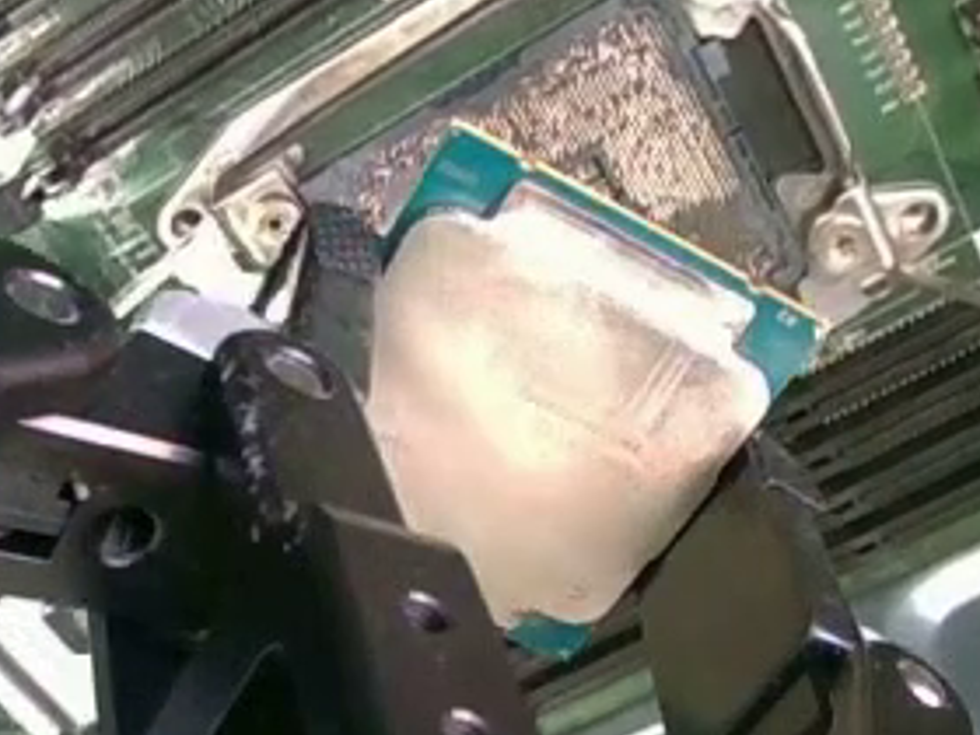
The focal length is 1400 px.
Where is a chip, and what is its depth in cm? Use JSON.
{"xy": [568, 393], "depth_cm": 13.8}
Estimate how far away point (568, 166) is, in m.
0.200
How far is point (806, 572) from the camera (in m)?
0.133
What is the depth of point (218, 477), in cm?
10.5
